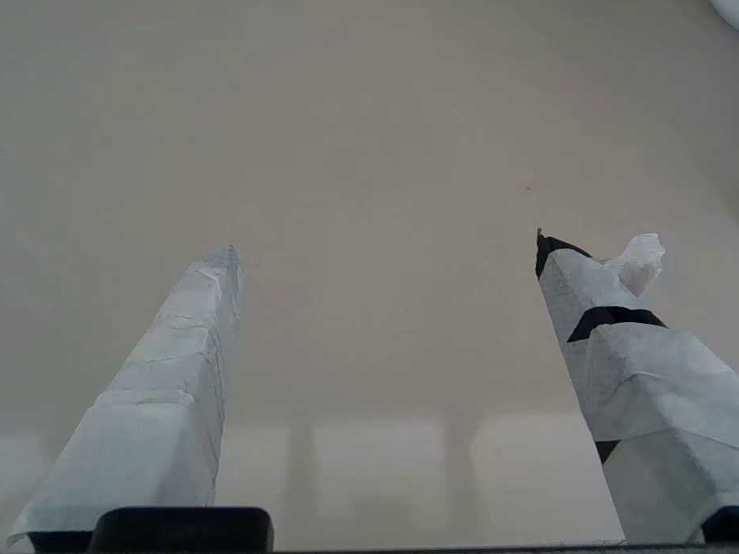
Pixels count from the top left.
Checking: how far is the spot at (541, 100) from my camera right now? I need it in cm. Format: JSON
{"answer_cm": 26.4}

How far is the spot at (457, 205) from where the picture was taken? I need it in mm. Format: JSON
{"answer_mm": 243}

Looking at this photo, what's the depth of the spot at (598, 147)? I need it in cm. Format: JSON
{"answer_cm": 25.3}

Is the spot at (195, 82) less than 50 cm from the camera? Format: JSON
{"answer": true}

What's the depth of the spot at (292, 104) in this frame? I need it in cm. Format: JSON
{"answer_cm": 26.3}

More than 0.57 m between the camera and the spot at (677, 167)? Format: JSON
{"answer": false}

